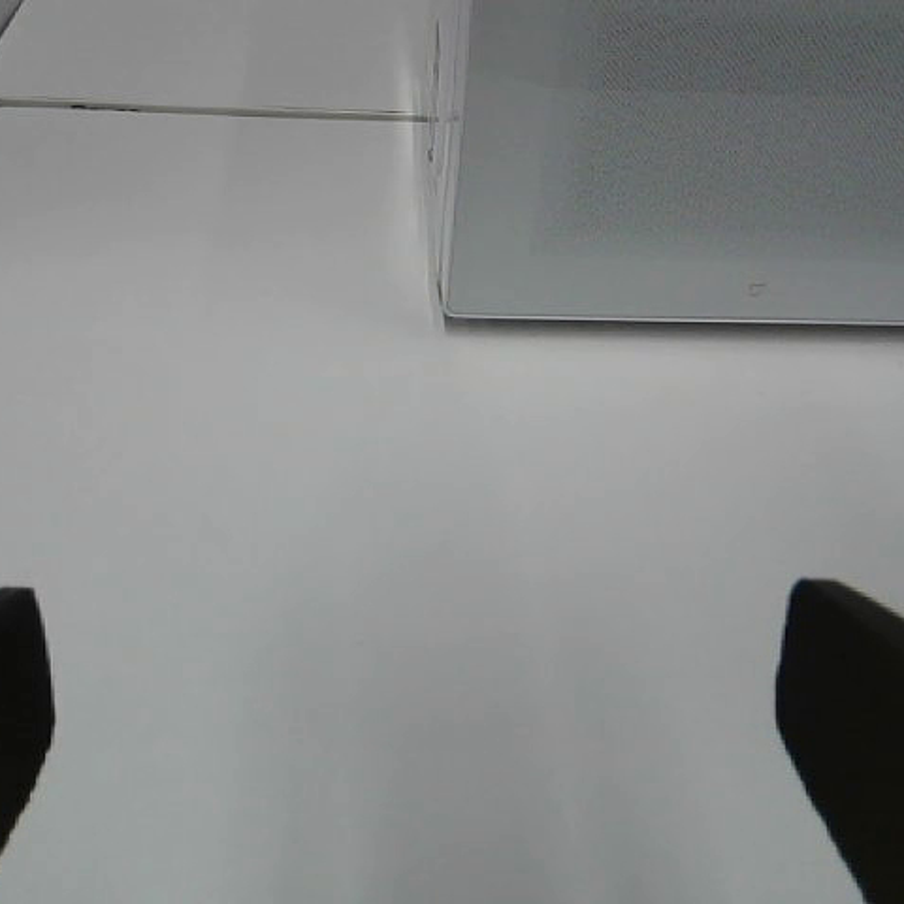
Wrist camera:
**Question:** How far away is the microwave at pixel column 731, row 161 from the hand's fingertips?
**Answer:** 37.7 centimeters.

